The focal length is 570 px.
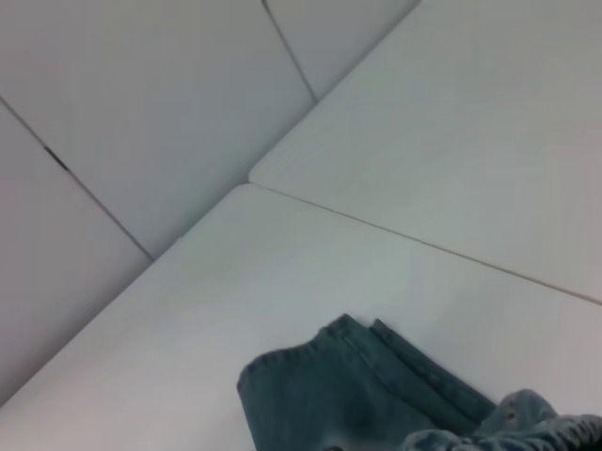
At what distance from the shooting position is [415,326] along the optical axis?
0.554 metres

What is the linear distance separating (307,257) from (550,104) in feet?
1.134

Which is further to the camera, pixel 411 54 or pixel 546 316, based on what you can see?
pixel 411 54

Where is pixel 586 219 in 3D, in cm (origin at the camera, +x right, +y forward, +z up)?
(26.5, 54.6, 0.7)

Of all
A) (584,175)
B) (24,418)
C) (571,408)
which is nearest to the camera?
(571,408)

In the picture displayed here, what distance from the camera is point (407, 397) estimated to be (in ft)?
1.620

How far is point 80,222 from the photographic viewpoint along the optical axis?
771 millimetres

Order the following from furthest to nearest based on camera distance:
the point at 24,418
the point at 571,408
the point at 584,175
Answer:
the point at 24,418, the point at 584,175, the point at 571,408

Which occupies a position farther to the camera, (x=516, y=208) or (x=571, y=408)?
(x=516, y=208)

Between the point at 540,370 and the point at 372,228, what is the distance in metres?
0.272

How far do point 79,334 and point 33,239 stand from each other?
0.166 metres

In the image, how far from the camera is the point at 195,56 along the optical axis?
79.7 cm

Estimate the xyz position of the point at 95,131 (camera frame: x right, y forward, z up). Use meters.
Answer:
(-0.275, 0.744, 0.125)

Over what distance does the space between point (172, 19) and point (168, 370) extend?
1.490 ft

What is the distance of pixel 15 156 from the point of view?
69.4 centimetres

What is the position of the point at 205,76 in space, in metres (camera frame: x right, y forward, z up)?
(-0.145, 0.816, 0.215)

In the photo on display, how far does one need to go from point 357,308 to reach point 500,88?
0.370 m

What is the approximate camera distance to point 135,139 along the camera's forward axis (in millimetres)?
781

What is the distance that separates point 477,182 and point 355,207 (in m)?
0.155

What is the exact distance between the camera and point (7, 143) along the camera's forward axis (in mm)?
684

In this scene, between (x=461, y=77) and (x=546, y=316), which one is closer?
(x=546, y=316)

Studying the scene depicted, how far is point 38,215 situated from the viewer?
73.4cm

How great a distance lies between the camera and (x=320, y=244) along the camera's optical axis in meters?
0.714
